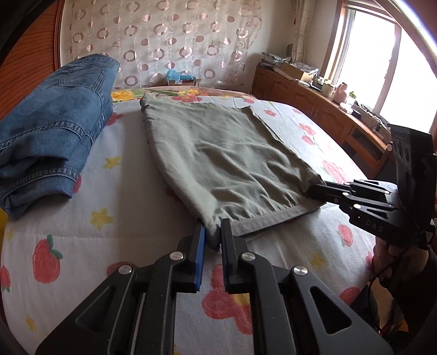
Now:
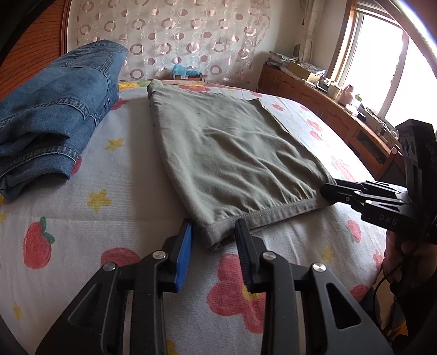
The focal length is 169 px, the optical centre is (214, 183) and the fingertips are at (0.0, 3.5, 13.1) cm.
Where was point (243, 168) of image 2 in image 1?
[233, 182]
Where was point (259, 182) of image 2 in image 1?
[249, 194]
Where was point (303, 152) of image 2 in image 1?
[294, 160]
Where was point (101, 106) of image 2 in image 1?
[96, 124]
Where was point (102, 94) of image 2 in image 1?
[96, 113]
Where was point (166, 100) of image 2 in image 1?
[159, 115]
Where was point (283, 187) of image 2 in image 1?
[272, 198]
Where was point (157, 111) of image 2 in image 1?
[151, 127]
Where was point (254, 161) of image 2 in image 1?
[244, 175]
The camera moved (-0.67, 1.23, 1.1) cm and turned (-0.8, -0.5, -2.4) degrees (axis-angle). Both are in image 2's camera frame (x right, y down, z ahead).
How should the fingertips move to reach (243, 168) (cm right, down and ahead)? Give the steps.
Same point in image 1: (233, 182)
Lens distortion: too large to triangulate
Estimated depth ≈ 16.1 cm
Right of the camera = (x - centre x) × depth / focal length = (243 - 214) × 16.1 / 169 = 2.8 cm
Down from the camera = (y - centre y) × depth / focal length = (168 - 183) × 16.1 / 169 = -1.4 cm
Offset = (right, down, depth) - fingertips = (2.8, -1.4, 16.1) - (0.0, 3.5, 13.1) = (2.8, -4.9, 3.0) cm
Is that point where the fingertips would close? no
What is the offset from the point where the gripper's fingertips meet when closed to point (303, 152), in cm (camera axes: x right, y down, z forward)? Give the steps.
Same point in image 1: (294, 160)
Lens distortion: too large to triangulate
Estimated depth ≈ 20.2 cm
Right of the camera ≈ 12.0 cm
Down from the camera ≈ -4.2 cm
Offset = (right, down, depth) - fingertips = (12.0, -4.2, 20.2) - (0.0, 3.5, 13.1) = (12.0, -7.7, 7.1) cm
Is that point where the fingertips would close? no
